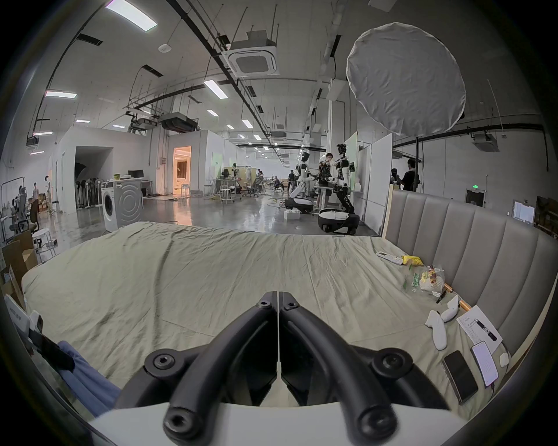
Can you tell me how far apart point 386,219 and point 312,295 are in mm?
879

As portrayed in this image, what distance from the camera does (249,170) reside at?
22.275ft

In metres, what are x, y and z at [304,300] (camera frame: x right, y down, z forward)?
(0.074, 0.227, 0.448)

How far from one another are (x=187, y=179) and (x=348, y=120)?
722.9 cm

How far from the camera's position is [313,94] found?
5.273 meters

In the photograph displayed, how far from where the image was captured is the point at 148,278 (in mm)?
441

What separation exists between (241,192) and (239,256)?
250.43 inches

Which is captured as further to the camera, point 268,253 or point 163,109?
point 163,109

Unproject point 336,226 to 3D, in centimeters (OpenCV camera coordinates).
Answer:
(93.2, 5.0, 260.2)

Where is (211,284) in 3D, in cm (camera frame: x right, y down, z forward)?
(-22.0, 19.8, 48.6)

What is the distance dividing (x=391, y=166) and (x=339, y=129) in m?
4.085

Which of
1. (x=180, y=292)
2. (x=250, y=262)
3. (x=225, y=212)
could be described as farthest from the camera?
(x=225, y=212)

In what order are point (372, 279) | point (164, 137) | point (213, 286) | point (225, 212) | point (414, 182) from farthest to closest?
point (164, 137)
point (225, 212)
point (414, 182)
point (372, 279)
point (213, 286)

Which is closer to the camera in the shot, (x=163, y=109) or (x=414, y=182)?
(x=414, y=182)

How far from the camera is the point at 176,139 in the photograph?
610.3cm

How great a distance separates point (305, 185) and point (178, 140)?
6358 millimetres

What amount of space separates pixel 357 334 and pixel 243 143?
8.232 metres

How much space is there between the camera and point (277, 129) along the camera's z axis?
7.256 m

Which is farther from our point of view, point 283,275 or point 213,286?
point 283,275

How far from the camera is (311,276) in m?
0.577

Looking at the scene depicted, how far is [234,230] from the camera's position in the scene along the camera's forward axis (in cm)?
102.4

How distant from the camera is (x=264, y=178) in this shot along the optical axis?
6976 mm

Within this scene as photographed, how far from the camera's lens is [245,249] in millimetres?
770
